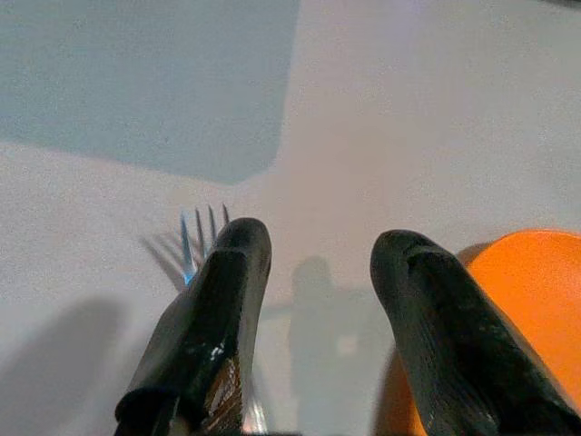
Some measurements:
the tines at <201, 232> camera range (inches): 7
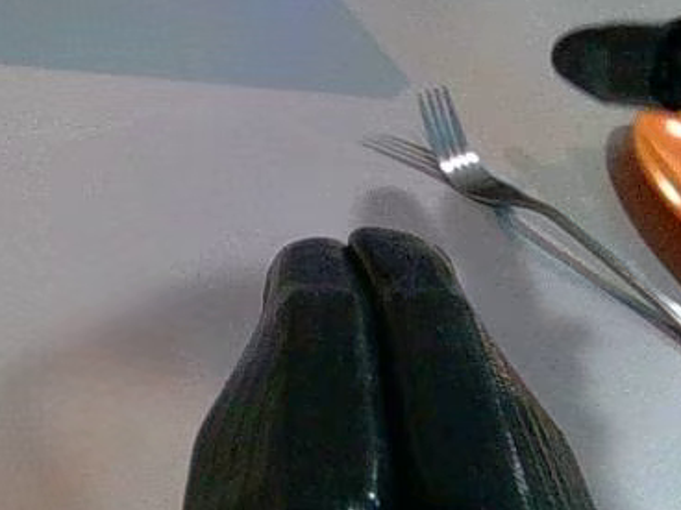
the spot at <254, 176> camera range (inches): 11
